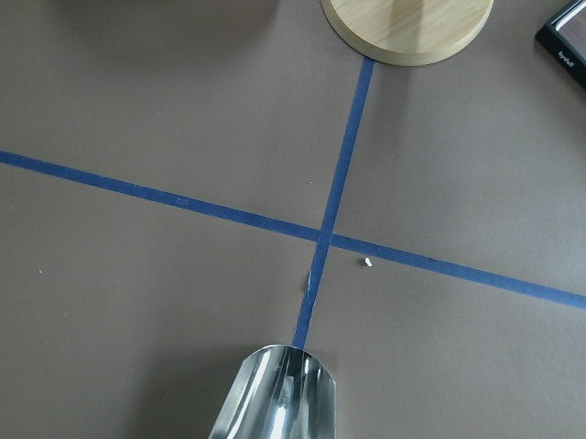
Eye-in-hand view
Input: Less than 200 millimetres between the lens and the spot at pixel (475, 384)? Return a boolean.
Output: false
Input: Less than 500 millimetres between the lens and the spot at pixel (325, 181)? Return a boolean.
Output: true
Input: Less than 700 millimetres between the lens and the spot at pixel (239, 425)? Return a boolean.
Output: true
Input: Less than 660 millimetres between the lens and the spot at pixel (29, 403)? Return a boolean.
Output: true
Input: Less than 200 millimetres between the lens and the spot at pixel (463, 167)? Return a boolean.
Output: false
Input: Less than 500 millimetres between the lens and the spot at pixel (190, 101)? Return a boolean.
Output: true
